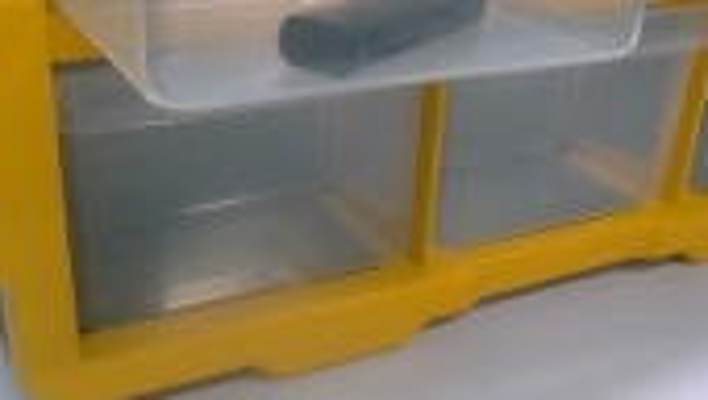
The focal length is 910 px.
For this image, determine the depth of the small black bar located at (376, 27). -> 18.0 centimetres
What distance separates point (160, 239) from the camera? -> 26.1 centimetres
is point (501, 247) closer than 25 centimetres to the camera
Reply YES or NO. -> NO
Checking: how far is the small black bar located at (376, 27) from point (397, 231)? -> 13.3 centimetres
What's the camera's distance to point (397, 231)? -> 30.5 centimetres
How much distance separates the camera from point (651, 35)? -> 31.6 centimetres
